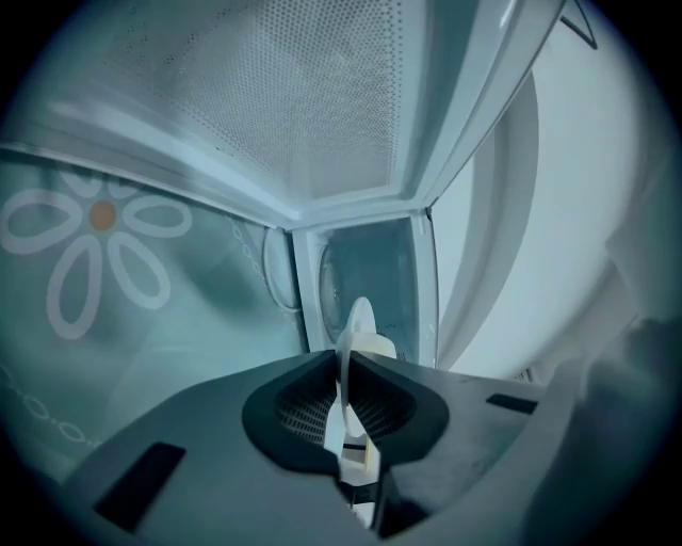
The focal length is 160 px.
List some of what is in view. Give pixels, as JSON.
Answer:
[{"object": "dish", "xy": [359, 325]}]

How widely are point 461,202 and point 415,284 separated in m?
0.51

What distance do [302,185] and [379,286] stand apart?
0.40 metres

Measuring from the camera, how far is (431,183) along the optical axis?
0.15 metres

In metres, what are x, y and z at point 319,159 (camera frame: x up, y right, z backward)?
(0.101, -0.019, -0.126)

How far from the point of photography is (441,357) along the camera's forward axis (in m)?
1.25

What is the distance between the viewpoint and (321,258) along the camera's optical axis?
0.33 meters

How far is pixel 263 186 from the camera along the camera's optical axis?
0.492 feet

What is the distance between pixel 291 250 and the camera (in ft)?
1.04

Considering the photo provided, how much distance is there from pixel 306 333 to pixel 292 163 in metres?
0.32

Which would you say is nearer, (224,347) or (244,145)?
(244,145)

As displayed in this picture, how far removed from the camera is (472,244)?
0.59 m

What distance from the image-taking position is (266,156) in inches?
4.33

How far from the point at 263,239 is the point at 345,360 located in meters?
0.22

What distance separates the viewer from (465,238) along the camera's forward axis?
583mm

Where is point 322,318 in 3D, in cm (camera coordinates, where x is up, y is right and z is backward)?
(-8.9, -3.5, -30.8)

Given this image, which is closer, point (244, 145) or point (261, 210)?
point (244, 145)

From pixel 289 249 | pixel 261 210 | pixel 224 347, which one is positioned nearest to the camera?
pixel 224 347
